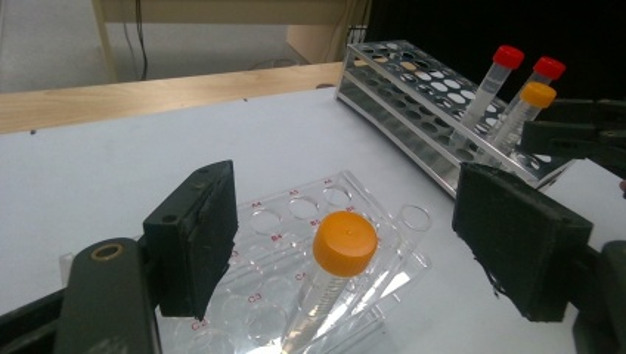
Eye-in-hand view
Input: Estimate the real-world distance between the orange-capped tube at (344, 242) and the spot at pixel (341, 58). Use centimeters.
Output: 195 centimetres
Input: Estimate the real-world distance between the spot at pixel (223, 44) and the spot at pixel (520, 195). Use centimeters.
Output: 234 centimetres
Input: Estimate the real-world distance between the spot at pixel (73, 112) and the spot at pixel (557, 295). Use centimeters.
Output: 41 centimetres
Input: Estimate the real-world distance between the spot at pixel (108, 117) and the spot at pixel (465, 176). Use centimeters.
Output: 36 centimetres
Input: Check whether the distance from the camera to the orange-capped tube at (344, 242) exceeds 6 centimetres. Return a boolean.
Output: True
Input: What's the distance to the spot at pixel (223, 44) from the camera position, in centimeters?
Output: 214 centimetres
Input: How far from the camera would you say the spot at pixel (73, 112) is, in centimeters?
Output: 33 centimetres
